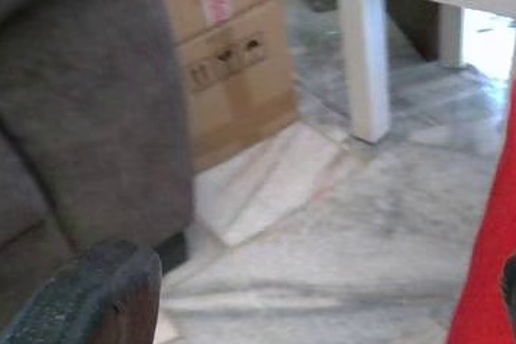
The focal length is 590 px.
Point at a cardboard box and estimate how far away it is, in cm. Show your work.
Location: (236, 64)
Edge pixels: (229, 21), (248, 146)
Size in the image = sqrt((248 - 229)^2 + (146 - 21)^2) = 126 px
Real size ≈ 22.4 cm
Distance from the camera = focal length * real size / size in the image = 590 * 22.4 / 126 = 104.9 cm
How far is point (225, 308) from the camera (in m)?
0.841
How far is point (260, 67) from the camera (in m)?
1.003
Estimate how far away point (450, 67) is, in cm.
115.6
